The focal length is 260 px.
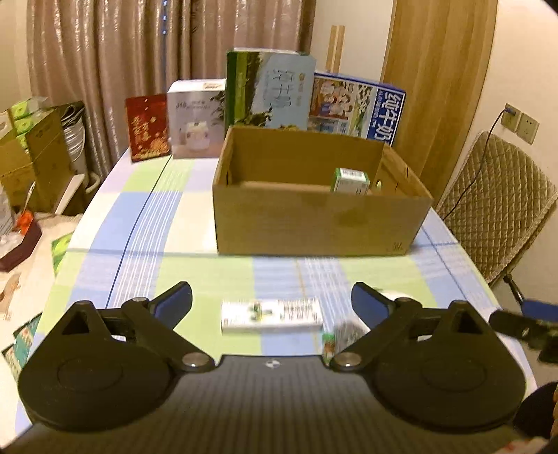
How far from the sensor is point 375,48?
64.7 cm

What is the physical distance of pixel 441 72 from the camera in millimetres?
638

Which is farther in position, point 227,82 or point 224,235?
point 227,82

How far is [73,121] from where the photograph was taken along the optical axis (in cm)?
101.9

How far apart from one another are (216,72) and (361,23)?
2.879ft

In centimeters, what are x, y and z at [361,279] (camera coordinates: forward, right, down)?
(38.9, 14.1, 9.3)

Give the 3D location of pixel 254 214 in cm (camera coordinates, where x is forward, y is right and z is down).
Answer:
(35.1, -2.4, -0.8)

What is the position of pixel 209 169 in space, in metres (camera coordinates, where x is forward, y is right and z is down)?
(0.591, -0.148, -0.120)

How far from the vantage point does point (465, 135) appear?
82.1 centimetres

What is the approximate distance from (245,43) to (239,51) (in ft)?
2.990

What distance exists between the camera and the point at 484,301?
0.347 meters

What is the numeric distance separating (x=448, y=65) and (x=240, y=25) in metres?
1.036

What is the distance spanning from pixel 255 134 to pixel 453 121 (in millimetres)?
822

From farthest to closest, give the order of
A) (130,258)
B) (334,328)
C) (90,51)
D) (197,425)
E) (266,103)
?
(90,51) > (266,103) > (130,258) > (334,328) > (197,425)

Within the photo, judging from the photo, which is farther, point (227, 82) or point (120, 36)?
point (120, 36)

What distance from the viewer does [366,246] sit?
40.6 cm

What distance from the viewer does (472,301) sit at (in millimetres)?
350

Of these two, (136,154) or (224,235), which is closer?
(224,235)

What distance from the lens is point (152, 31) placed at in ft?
3.348

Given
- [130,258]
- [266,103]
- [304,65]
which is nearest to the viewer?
[130,258]

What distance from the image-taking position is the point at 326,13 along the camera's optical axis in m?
0.926

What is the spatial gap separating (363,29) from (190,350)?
0.994m

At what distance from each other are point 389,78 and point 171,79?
1.124 metres
